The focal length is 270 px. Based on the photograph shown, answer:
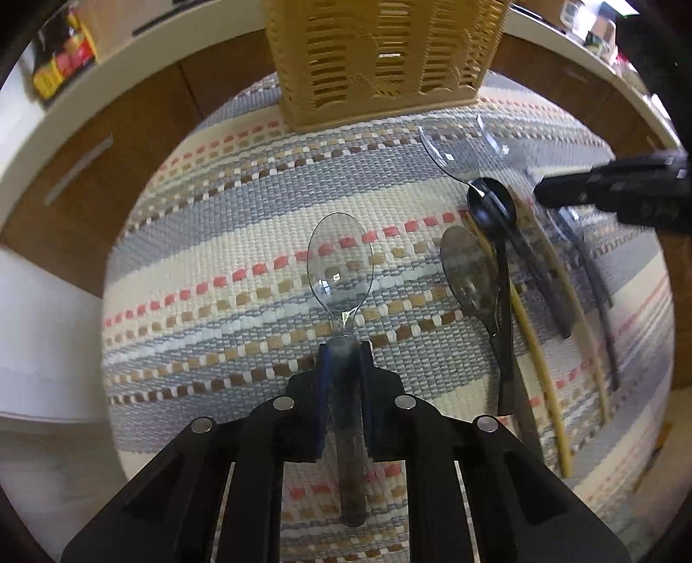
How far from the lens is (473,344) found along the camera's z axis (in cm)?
13.0

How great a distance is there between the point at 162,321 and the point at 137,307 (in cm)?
2.8

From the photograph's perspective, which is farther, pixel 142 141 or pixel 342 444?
pixel 142 141

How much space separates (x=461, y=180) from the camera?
6.34 inches

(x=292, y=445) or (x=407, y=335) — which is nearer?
(x=292, y=445)

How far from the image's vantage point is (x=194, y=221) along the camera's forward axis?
157 mm

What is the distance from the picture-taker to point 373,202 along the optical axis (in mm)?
157

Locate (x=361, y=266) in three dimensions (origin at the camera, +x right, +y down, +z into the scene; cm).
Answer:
(0.9, -1.1, 14.4)

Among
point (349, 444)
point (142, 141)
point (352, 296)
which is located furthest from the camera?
point (142, 141)

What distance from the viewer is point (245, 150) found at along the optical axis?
17.4 cm

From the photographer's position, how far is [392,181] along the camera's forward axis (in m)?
0.161

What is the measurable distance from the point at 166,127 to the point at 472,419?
1.280 ft

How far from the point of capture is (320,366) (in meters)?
0.106

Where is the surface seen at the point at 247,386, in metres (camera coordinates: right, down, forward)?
(-0.052, 0.052, 0.127)

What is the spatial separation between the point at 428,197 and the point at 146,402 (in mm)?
224

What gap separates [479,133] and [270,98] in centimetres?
18.9

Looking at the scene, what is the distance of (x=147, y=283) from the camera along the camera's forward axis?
14.5 centimetres

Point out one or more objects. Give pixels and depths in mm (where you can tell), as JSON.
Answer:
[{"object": "striped woven mat", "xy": [242, 225], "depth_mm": 154}, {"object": "tan slotted utensil basket", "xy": [381, 52]}, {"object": "clear plastic spoon", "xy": [341, 264]}]
